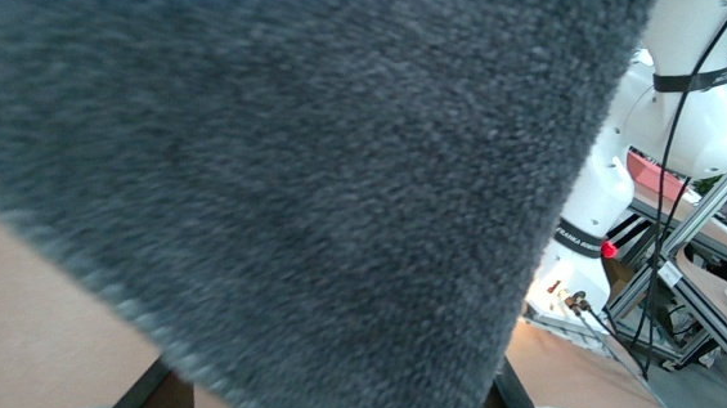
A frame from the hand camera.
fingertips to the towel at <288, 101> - left: 0.5cm, then up: 8.1cm, then back: 6.2cm
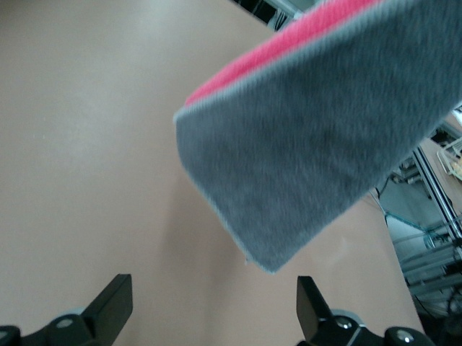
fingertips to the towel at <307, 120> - right: 7.0cm, then up: 10.1cm, then forward: 7.2cm
